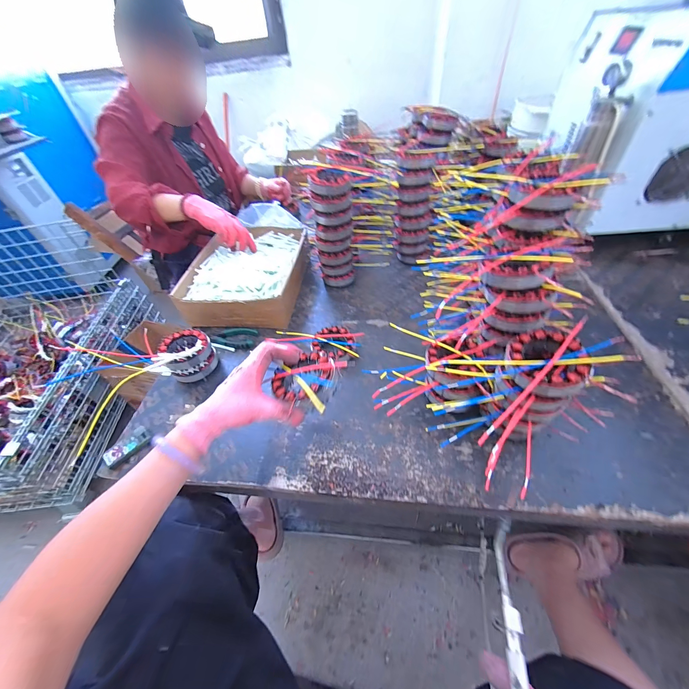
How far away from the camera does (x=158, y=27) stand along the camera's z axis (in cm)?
73.7

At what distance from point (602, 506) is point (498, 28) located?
1545 millimetres

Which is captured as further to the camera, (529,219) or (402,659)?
(402,659)

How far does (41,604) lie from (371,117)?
2.33 metres

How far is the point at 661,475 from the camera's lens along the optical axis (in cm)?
39.0

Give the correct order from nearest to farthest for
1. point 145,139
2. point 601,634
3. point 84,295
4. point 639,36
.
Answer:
point 601,634 → point 639,36 → point 145,139 → point 84,295

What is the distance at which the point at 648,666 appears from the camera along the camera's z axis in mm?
617

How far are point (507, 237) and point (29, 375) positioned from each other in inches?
58.14

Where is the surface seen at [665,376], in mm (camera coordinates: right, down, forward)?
(536, 53, 483)

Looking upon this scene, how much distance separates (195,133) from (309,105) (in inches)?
42.04

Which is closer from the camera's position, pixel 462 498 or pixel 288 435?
pixel 462 498

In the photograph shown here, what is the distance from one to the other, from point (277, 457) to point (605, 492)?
45.5cm

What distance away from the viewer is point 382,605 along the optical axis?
2.427ft

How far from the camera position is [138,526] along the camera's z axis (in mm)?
288

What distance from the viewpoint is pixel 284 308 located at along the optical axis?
0.62 m

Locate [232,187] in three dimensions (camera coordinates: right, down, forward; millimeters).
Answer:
(-416, -583, 1079)

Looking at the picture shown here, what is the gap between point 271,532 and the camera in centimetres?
68.9

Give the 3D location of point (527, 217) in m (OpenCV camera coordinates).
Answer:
(0.254, -0.177, 0.401)

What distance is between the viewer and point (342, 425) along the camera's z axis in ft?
1.58

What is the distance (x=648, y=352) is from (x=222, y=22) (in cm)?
204.6

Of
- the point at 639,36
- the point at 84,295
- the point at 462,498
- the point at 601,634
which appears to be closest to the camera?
the point at 462,498

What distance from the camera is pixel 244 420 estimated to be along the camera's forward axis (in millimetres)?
346
